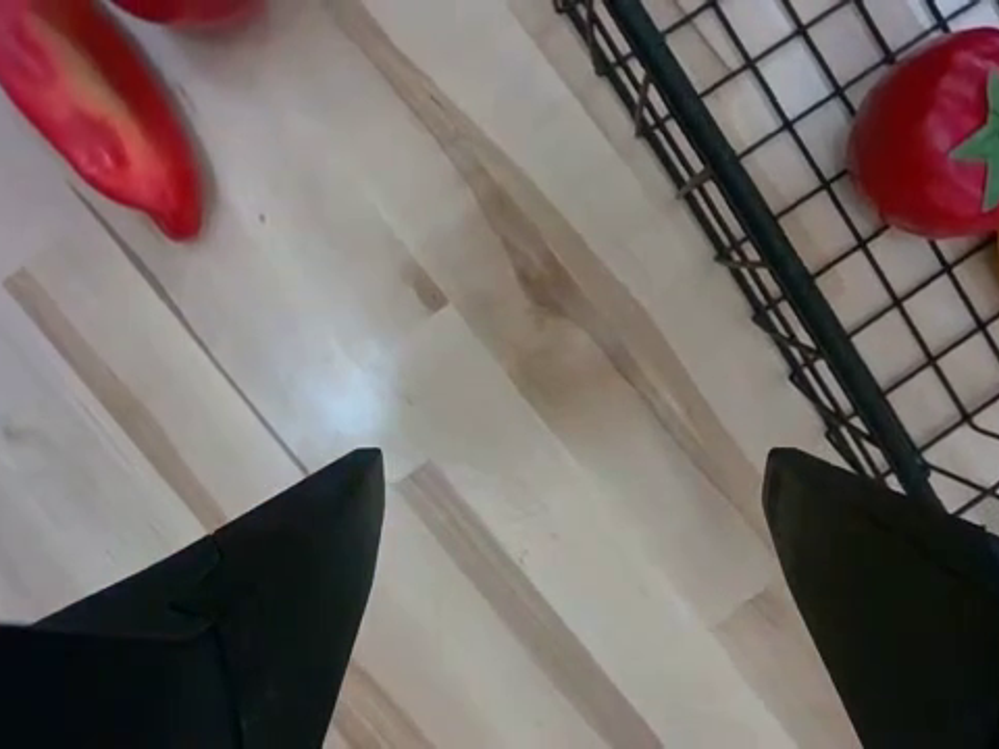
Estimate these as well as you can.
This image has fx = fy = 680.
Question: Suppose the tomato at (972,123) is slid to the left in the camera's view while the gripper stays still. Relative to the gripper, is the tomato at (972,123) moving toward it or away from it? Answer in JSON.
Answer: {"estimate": "toward it"}

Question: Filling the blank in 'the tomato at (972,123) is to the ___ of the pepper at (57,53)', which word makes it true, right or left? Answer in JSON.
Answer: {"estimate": "right"}

